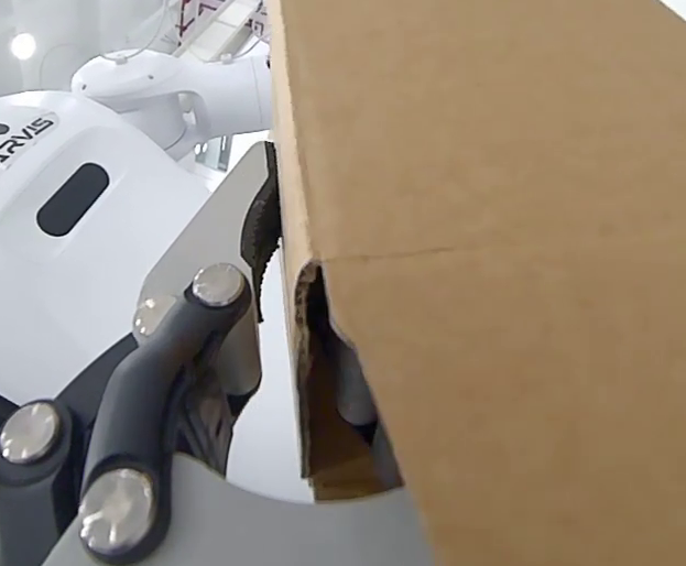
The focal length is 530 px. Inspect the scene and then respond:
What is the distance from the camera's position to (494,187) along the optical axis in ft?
0.231

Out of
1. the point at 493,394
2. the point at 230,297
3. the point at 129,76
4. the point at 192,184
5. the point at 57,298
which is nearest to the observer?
the point at 493,394

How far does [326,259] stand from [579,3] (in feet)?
0.268

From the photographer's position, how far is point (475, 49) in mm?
88

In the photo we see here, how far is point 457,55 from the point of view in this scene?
0.284 feet

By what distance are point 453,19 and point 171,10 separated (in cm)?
702.5

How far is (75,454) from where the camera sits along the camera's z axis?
0.079 meters

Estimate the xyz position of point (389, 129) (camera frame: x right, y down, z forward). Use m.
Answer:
(0.006, -0.022, 0.075)

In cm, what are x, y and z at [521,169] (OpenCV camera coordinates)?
(2.4, -1.5, 7.3)

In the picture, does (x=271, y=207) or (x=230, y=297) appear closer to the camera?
(x=230, y=297)

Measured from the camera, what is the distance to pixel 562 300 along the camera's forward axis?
2.50 inches

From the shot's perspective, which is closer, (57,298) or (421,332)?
(421,332)

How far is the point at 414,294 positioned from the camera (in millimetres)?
63

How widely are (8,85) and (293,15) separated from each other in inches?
213.49

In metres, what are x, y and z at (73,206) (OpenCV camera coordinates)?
(-0.186, -0.050, 0.355)

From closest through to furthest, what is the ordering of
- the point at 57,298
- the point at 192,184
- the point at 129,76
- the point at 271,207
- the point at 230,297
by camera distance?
the point at 230,297
the point at 271,207
the point at 57,298
the point at 192,184
the point at 129,76

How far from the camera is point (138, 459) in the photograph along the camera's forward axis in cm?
6.8

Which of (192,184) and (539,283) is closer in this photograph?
(539,283)

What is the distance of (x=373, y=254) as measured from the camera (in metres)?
0.064

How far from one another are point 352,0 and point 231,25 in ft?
22.213

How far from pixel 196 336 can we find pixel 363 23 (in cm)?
6.1

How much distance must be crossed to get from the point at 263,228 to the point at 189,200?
0.339 meters

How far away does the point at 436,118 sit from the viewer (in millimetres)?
77
